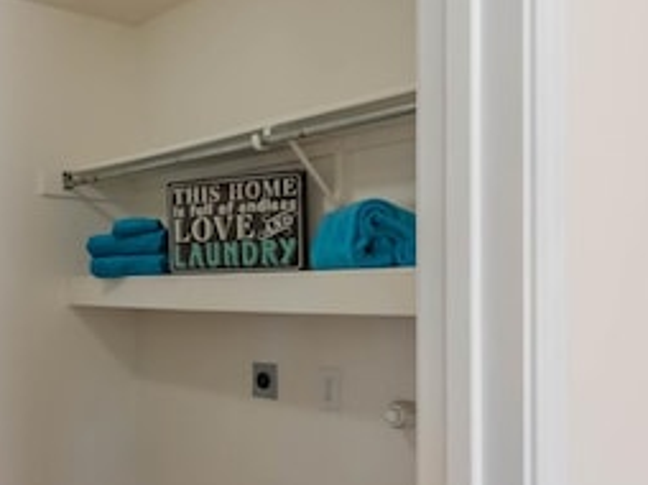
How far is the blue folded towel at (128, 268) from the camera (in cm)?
257.0
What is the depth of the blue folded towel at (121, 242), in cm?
256.8
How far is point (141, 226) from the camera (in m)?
2.531
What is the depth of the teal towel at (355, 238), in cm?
187.3
